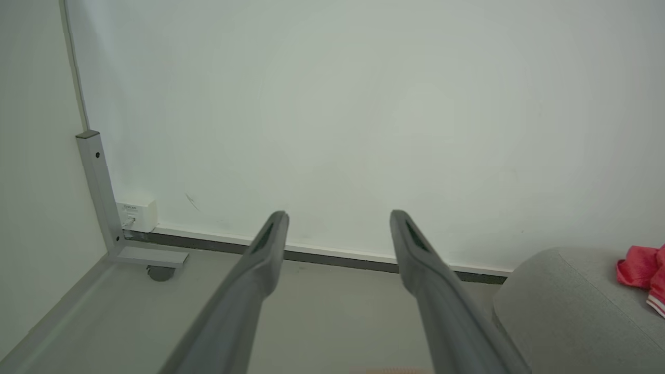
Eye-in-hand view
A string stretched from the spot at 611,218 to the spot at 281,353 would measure 43.0 in.
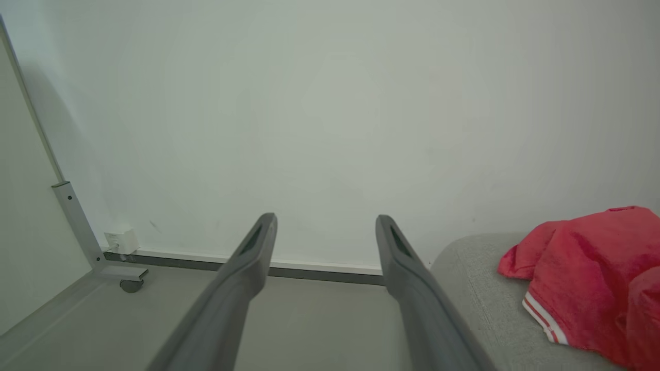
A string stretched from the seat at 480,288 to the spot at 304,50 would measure 22.4 in.
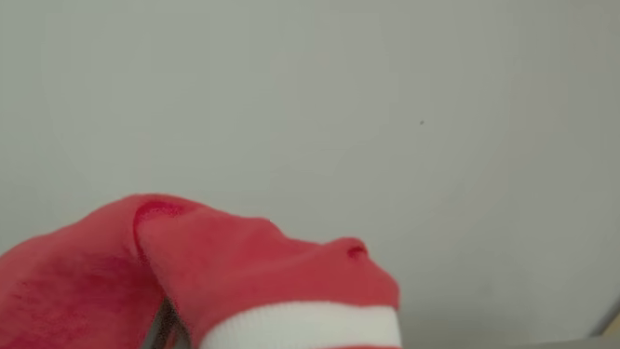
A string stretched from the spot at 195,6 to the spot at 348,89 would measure 6.9 in.
